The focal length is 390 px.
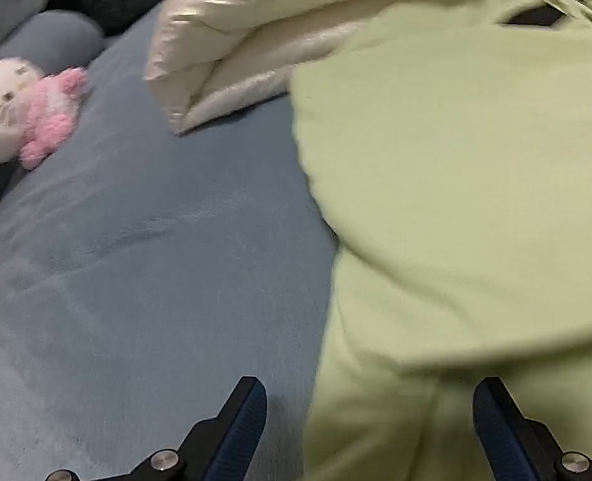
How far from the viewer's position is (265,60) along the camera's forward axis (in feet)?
0.87

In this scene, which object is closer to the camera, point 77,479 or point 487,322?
point 77,479

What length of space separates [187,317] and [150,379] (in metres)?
0.04

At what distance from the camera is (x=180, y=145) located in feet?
0.96

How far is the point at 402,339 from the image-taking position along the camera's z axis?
11.8 cm

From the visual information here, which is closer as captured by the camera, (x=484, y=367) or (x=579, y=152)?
(x=484, y=367)

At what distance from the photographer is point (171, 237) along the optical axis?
224 mm

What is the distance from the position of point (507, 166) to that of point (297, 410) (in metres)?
0.14

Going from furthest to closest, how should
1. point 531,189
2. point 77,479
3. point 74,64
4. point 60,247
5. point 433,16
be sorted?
1. point 74,64
2. point 60,247
3. point 433,16
4. point 531,189
5. point 77,479

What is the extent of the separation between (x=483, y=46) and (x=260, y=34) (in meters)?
0.15

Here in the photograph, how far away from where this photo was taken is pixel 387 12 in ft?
0.76

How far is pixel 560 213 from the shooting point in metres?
0.13

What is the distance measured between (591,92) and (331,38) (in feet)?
0.57

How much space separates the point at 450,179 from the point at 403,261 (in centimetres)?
4.9

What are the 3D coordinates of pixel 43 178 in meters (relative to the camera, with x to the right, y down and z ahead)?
(-0.319, -0.085, 0.406)

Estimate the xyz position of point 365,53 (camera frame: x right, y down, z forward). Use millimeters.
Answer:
(41, -125, 234)

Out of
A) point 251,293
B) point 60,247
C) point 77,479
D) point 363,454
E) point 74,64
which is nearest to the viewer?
point 77,479

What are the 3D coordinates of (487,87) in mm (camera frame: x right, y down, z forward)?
(102, -89, 186)

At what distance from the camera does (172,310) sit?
187 mm

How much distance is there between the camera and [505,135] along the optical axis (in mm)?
163

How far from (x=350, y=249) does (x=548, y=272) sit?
77 mm

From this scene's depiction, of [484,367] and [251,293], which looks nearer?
[484,367]

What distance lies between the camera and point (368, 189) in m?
0.17
